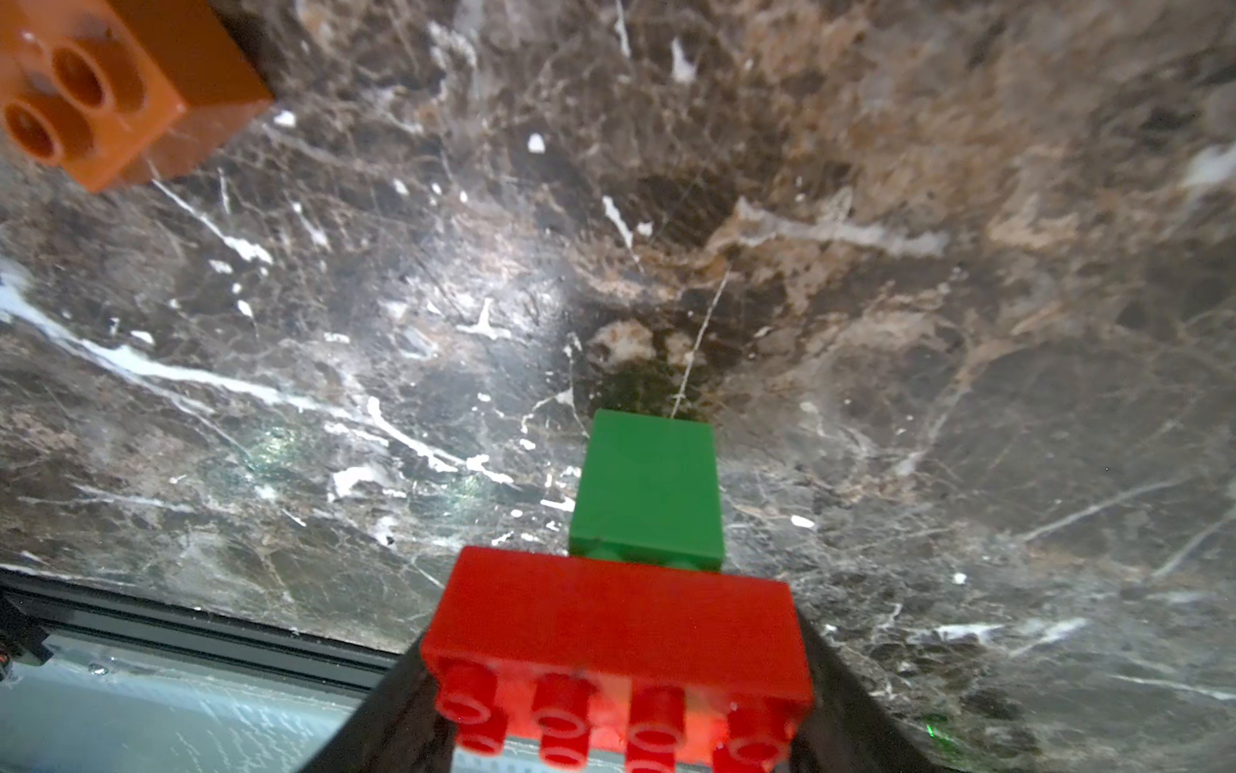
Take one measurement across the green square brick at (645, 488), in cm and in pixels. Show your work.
True span: about 3.1 cm
Edge pixels: (581, 481), (719, 497)
Span in the image = sqrt((719 - 581)^2 + (497 - 481)^2) = 139 px
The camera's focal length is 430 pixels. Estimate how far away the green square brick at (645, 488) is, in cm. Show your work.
Depth = focal length * true span / span in the image = 430 * 3.1 / 139 = 9.6 cm
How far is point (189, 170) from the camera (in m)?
0.095
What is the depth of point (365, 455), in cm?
13.9
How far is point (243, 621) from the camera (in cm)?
22.2
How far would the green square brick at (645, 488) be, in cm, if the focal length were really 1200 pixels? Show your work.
Depth = focal length * true span / span in the image = 1200 * 3.1 / 139 = 26.8 cm
